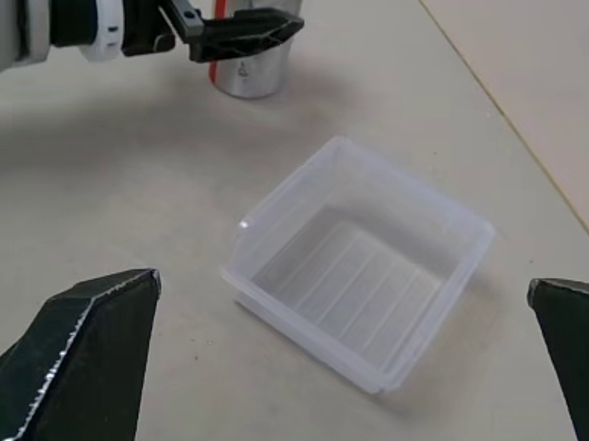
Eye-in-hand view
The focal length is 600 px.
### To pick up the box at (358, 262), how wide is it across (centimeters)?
roughly 10.3 cm

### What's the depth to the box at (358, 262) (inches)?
Somewhere near 12.7 in.

